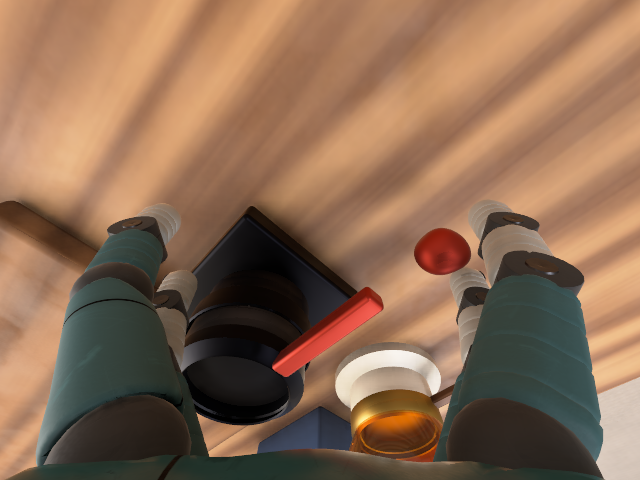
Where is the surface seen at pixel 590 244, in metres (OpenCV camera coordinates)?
(0.180, 0.003, 0.181)

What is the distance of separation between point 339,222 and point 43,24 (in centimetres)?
17.7

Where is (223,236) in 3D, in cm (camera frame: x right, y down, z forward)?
(-5.9, -0.2, 16.6)

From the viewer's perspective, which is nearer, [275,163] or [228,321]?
[228,321]

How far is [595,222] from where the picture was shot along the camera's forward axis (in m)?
0.174

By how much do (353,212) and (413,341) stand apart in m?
0.128

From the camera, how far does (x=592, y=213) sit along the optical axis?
17.1cm

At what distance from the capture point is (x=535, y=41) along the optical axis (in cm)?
13.0

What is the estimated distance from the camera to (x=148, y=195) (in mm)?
170

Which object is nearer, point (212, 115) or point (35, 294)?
point (212, 115)

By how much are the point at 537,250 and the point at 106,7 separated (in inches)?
7.96

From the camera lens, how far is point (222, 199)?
0.558 feet

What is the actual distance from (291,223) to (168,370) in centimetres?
13.1

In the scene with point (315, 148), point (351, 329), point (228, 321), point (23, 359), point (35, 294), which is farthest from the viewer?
point (23, 359)

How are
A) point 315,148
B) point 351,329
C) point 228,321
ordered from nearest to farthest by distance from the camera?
point 351,329 < point 228,321 < point 315,148

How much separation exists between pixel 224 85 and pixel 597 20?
180 mm

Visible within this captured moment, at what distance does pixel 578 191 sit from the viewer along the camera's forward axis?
165 mm

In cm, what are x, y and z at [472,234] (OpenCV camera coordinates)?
(10.0, -0.4, 17.9)

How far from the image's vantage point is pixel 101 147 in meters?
0.156

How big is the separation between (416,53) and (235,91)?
0.303 ft

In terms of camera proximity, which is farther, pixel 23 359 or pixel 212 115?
pixel 23 359

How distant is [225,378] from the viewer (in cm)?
14.6

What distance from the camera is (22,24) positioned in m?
0.130
